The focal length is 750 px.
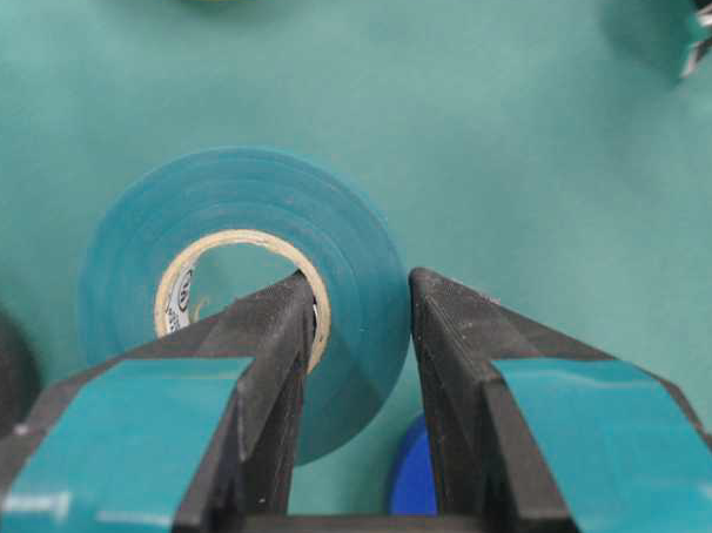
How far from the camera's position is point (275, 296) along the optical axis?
0.131m

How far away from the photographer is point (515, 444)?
0.243 feet

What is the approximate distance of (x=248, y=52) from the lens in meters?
0.229

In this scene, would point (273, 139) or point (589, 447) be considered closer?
point (589, 447)

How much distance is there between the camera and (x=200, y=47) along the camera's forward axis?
0.748 feet

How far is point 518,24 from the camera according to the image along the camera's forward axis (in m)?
0.238

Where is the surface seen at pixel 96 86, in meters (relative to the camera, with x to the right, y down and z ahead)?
(-0.079, -0.055, 0.224)

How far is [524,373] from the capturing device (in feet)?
0.289

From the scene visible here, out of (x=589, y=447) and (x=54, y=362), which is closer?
(x=589, y=447)

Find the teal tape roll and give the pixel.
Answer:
(250, 249)

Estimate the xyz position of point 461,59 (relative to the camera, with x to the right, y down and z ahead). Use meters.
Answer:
(0.033, -0.065, 0.236)

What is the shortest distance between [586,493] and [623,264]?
186 millimetres

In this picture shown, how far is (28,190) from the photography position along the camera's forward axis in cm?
22.1

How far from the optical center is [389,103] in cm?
23.3

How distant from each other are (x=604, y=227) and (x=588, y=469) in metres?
0.183

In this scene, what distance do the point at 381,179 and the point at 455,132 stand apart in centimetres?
2.8

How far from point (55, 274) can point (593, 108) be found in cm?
17.5

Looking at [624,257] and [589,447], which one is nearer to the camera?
[589,447]
